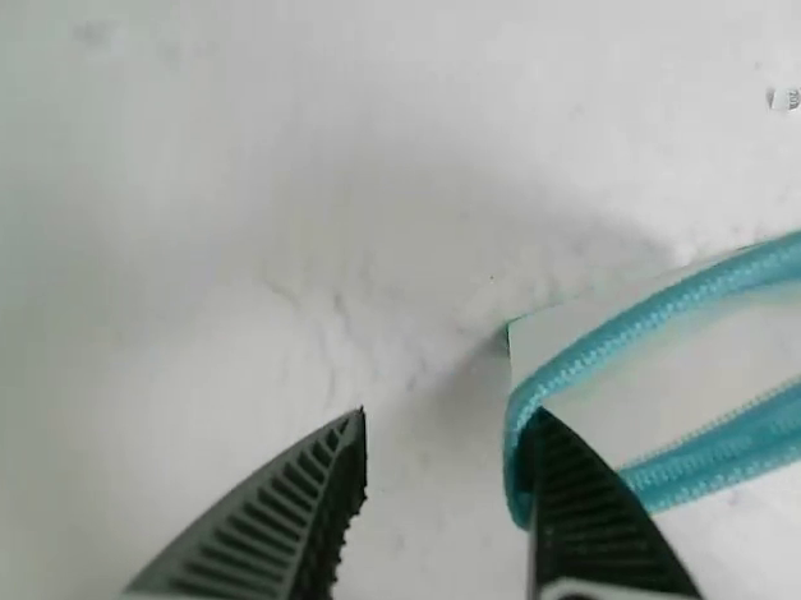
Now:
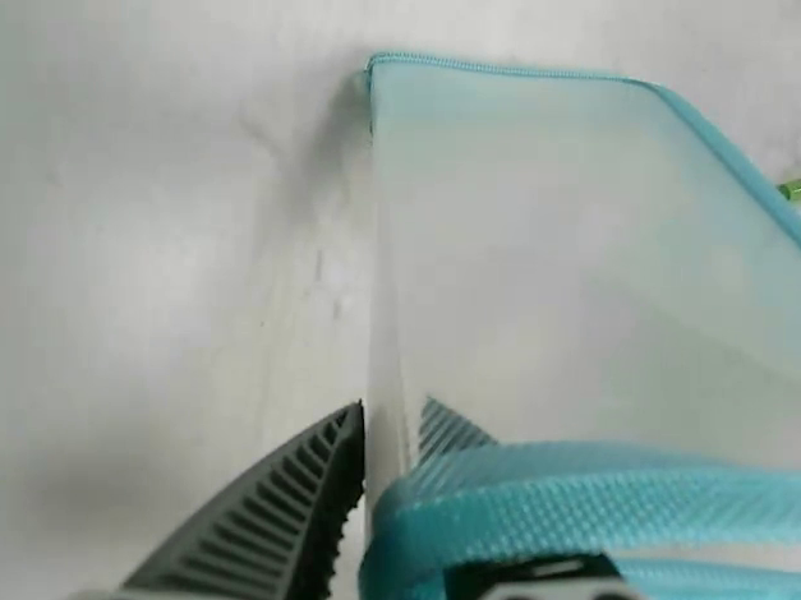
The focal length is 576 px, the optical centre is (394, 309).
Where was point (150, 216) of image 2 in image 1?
[167, 342]
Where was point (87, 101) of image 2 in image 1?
[109, 257]
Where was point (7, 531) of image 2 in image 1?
out of view
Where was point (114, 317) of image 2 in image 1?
[143, 435]
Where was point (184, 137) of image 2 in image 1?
[190, 273]
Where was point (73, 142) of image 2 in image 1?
[100, 291]
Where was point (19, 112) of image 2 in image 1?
[55, 274]
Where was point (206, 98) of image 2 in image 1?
[205, 240]
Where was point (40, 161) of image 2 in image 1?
[74, 311]
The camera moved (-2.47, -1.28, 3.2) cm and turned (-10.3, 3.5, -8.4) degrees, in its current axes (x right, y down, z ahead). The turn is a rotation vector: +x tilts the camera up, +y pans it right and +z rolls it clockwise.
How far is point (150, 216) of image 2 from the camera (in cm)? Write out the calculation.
Same point in image 1: (167, 342)
Lens distortion: small
Corrected for the turn = (167, 342) rotated by (10.3, -3.5, 8.4) degrees = (128, 200)
Parallax in x = 128 − 150 = -22 px
Pixels from centre = 128 − 394 = -266 px
Depth = (focal length × move right − pixels from centre × move ahead) ÷ parallax = (576 × (-2.47) − (-266) × 3.2) ÷ (-22) = (-1422.72 − (-851.2)) ÷ (-22) = -571.52 ÷ (-22) = 26.0 cm
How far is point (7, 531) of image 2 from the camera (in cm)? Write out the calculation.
Same point in image 1: out of view, so can't triangulate
Estimated depth ≈ 28.1 cm
